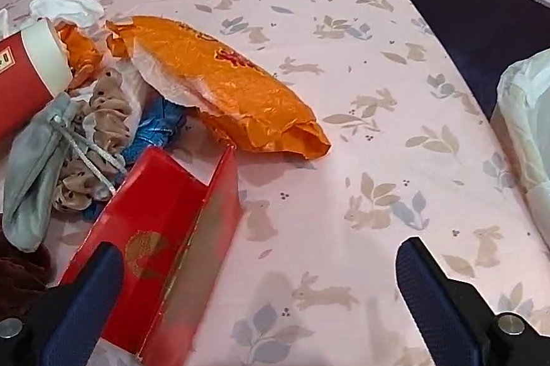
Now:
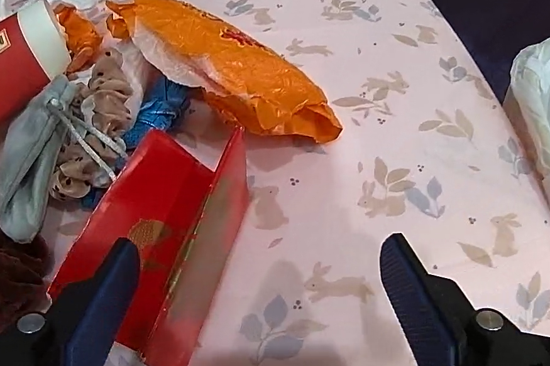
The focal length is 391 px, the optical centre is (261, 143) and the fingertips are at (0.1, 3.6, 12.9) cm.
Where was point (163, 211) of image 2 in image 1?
[159, 223]
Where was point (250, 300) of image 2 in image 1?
[242, 307]
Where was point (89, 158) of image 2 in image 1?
[90, 173]
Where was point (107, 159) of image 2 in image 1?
[108, 174]
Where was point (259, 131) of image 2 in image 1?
[250, 148]
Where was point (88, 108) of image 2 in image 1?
[90, 126]
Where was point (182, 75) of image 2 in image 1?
[178, 95]
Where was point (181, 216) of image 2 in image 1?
[176, 229]
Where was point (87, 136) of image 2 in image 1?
[88, 152]
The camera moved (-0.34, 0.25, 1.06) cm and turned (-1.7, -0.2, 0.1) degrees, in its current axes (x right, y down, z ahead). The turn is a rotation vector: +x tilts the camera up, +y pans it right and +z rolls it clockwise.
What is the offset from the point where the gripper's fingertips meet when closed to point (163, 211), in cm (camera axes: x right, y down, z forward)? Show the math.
In image 1: (159, 223)
Lens distortion: small
Corrected for the turn = (159, 223) rotated by (1.7, 0.2, -0.1) degrees = (161, 211)
Parallax in x = 161 - 163 = -2 px, too small to triangulate
Depth by eye ≈ 16.4 cm
Right of the camera ≈ -4.3 cm
Down from the camera ≈ 2.9 cm
Offset = (right, down, depth) - fingertips = (-4.3, 2.9, 16.4) - (0.1, 3.6, 12.9) = (-4.4, -0.7, 3.5) cm
Between the fingers? no
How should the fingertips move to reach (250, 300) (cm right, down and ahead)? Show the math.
In image 1: (242, 307)
Lens distortion: small
Corrected for the turn = (242, 307) rotated by (1.7, 0.2, -0.1) degrees = (244, 294)
Parallax in x = 244 - 250 = -6 px, too small to triangulate
Depth by eye ≈ 15.7 cm
Right of the camera ≈ -0.5 cm
Down from the camera ≈ 6.7 cm
Offset = (right, down, depth) - fingertips = (-0.5, 6.7, 15.7) - (0.1, 3.6, 12.9) = (-0.6, 3.1, 2.8) cm
Between the fingers? no
